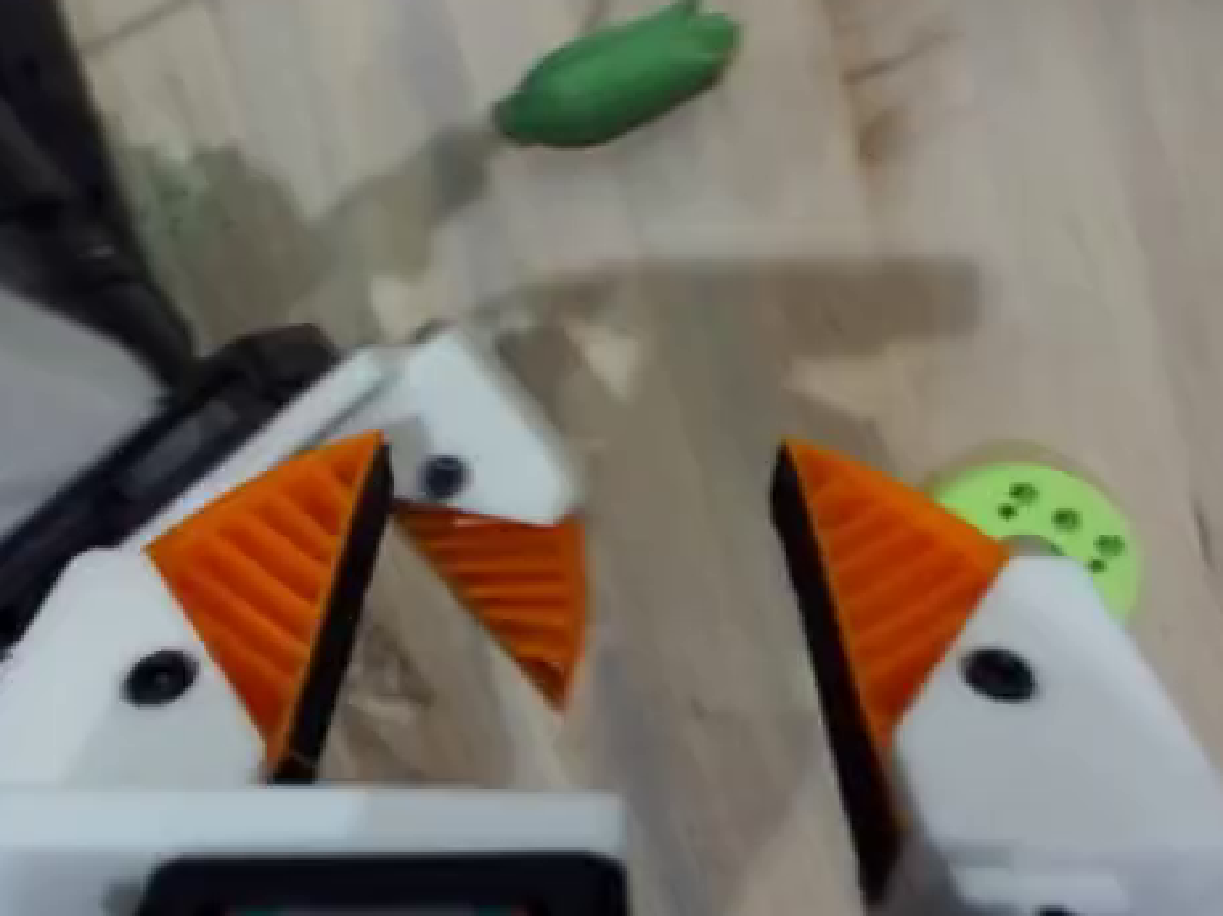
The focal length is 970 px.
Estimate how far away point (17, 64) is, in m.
0.39
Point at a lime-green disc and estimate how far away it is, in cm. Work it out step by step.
Pixel: (1046, 520)
Endpoints: (975, 467), (1140, 574)
Size in pixels = √((1140 - 975)² + (574 - 467)²) = 197 px
Actual size ≈ 7.2 cm
Distance from the camera = focal length × actual size / size in pixels = 970 × 7.2 / 197 = 35.5 cm
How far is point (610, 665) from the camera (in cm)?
41.3
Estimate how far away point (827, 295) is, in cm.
38.0
